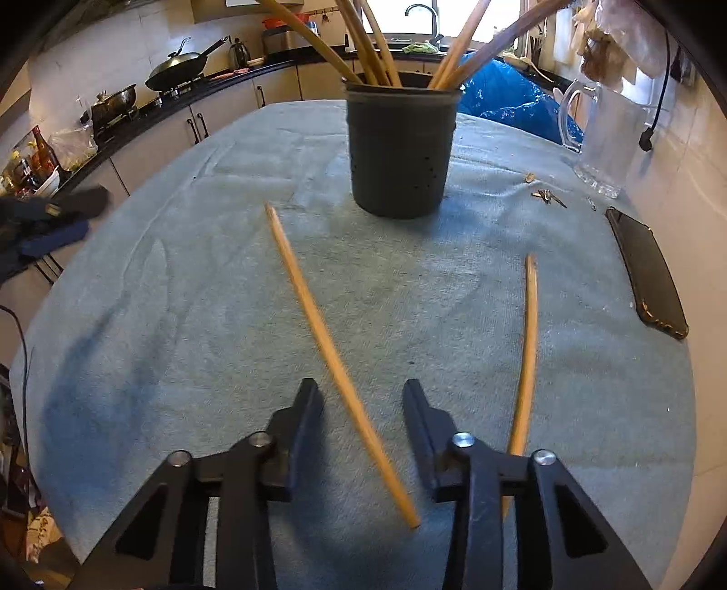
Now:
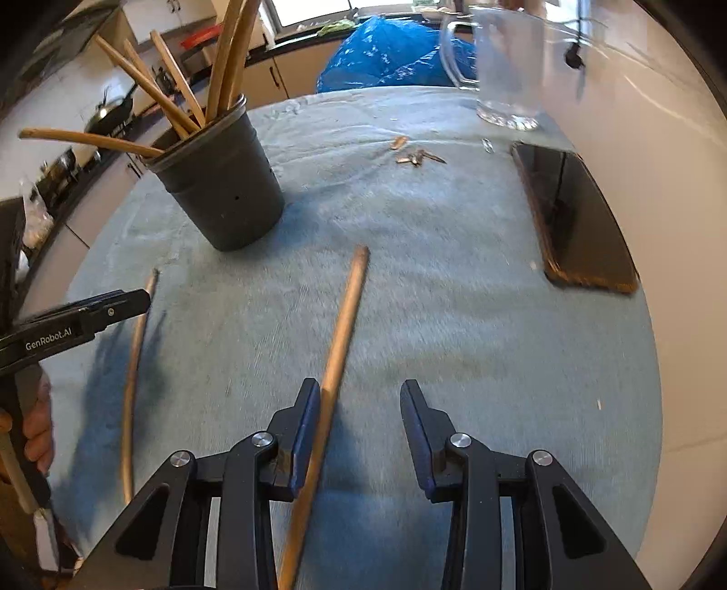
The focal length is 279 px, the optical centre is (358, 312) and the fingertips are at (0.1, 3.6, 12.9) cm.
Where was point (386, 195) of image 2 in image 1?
[532, 219]
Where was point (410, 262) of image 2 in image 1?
[561, 279]
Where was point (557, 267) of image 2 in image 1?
[647, 309]
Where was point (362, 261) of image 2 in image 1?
[535, 269]
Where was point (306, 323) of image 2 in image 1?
[490, 307]
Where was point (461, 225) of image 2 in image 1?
[587, 261]
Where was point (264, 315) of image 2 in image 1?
[440, 289]
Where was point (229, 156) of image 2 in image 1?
[428, 132]
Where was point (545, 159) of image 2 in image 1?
[631, 226]
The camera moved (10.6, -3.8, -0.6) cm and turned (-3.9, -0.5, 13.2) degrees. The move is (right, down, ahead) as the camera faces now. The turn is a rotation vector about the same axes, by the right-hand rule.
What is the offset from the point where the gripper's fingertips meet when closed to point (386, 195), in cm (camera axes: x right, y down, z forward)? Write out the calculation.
Match in image 1: (532, 219)
Lens distortion: too large to triangulate
Estimated depth ~ 19.4 cm
Right of the camera ~ 2.0 cm
Down from the camera ~ -8.7 cm
Offset = (right, down, depth) - fingertips = (2.0, -8.7, 19.4) - (0.1, 3.6, 12.9) = (1.9, -12.3, 6.5) cm
Between the fingers? no
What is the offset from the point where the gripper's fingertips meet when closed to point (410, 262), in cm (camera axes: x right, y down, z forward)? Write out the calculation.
Match in image 1: (561, 279)
Lens distortion: too large to triangulate
Estimated depth ~ 16.2 cm
Right of the camera = (x - centre x) * depth / focal length = (410 - 358) * 16.2 / 279 = 3.0 cm
Down from the camera = (y - centre y) * depth / focal length = (262 - 312) * 16.2 / 279 = -2.9 cm
Offset = (right, down, depth) - fingertips = (3.0, -2.9, 16.2) - (0.1, 3.6, 12.9) = (2.9, -6.5, 3.3) cm
Between the fingers? no
